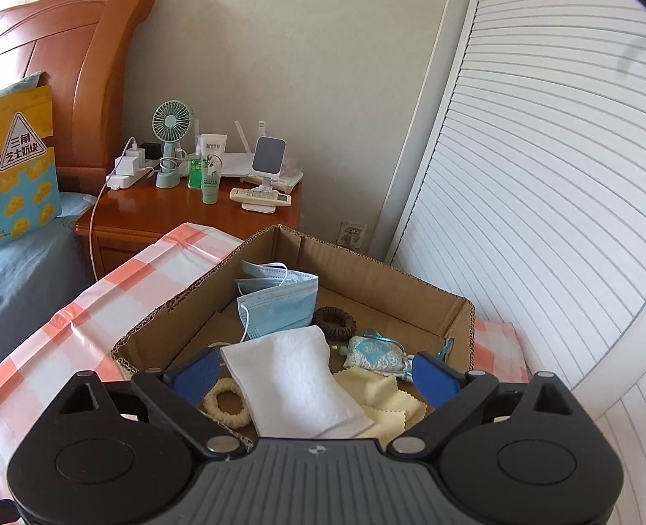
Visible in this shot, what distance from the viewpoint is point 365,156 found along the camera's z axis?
0.89 m

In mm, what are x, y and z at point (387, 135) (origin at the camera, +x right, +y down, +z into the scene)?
(186, -369, 848)

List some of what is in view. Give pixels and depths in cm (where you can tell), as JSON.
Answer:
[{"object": "box", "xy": [416, 286], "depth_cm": 34.4}, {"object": "patterned pouch", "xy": [372, 354], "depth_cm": 28.5}, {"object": "brown ring", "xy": [334, 322]}, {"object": "yellow cloth", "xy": [387, 400], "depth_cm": 25.7}, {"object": "cream scrunchie", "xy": [226, 409], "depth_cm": 22.6}]

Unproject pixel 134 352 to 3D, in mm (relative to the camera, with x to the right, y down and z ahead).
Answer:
(-141, 66, 199)

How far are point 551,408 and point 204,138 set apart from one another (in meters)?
0.66

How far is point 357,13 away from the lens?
64.3 cm

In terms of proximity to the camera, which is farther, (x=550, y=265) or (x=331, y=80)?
(x=331, y=80)

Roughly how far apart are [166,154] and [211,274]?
535 mm

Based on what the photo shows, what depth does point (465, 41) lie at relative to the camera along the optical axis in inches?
24.39

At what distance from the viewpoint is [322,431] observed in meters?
0.21

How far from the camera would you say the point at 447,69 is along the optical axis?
0.71 metres

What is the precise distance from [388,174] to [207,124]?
55.4cm

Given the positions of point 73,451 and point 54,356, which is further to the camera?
point 54,356

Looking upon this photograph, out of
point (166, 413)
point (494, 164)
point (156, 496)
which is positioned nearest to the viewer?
point (156, 496)

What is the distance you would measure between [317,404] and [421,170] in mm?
788

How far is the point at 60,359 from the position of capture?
0.737 ft

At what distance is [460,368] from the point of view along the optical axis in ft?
0.87

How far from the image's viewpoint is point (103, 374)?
0.23 meters
